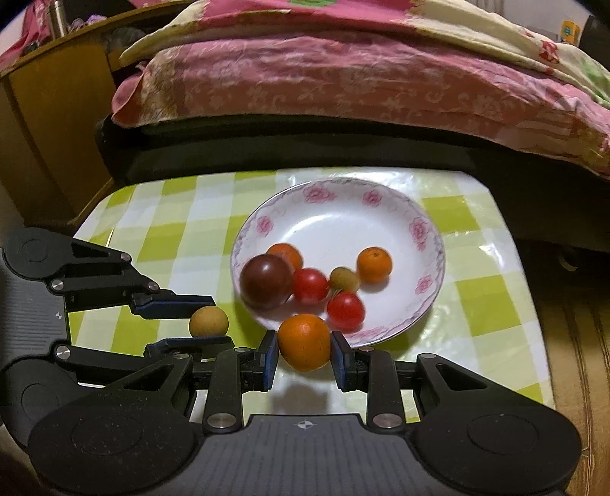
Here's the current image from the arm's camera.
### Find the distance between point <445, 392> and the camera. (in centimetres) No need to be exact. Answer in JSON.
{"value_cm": 6}

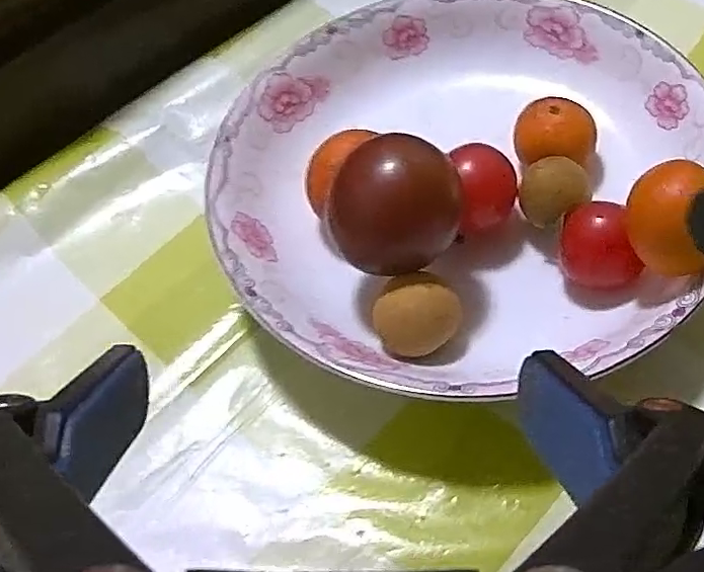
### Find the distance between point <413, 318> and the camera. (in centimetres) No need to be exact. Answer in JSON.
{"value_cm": 21}

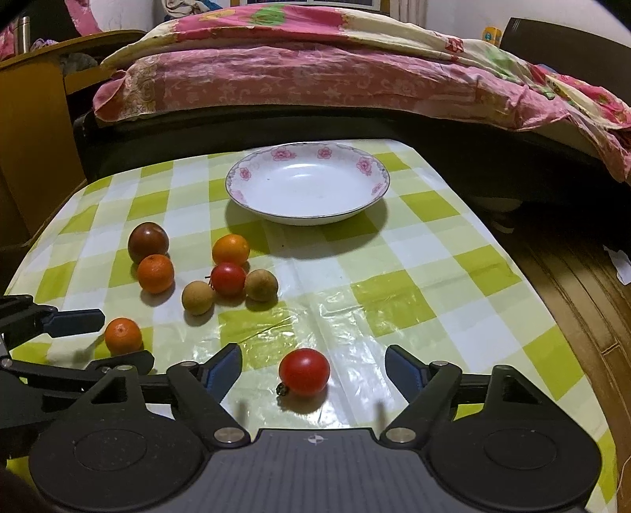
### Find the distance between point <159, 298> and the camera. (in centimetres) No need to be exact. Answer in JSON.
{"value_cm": 22}

